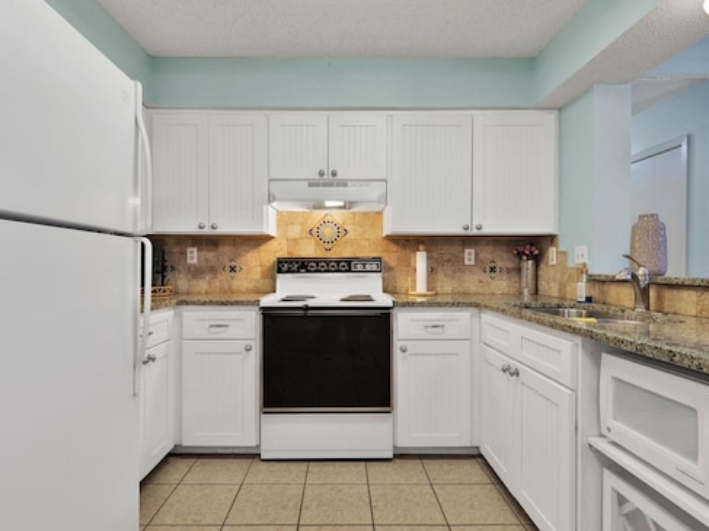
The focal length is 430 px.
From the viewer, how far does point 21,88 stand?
0.80m

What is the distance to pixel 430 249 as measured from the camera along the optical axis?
10.2 feet

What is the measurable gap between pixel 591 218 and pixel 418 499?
1.77 m

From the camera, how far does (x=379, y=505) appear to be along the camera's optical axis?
1960mm

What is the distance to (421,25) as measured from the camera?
240 centimetres

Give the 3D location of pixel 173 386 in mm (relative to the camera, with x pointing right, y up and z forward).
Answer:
(-1032, -692, 2398)

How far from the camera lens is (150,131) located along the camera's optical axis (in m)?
2.73

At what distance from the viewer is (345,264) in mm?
2956

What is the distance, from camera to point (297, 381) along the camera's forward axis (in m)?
2.41

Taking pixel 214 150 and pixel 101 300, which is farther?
pixel 214 150

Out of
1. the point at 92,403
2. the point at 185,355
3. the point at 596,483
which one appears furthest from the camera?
the point at 185,355

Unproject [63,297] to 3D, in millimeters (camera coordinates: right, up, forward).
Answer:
(-651, -72, 939)

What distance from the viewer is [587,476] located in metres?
1.42

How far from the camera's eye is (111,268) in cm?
115

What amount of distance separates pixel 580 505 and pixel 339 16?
2.46 m

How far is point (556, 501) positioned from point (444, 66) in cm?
247

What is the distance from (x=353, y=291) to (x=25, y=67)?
2.29 metres

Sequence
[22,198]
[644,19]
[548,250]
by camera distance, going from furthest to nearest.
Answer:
[548,250] → [644,19] → [22,198]

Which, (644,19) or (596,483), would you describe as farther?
(644,19)

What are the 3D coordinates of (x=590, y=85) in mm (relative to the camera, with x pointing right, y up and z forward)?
(1314, 1005, 2431)

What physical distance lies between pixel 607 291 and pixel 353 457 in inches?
65.5

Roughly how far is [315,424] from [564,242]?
75.1 inches
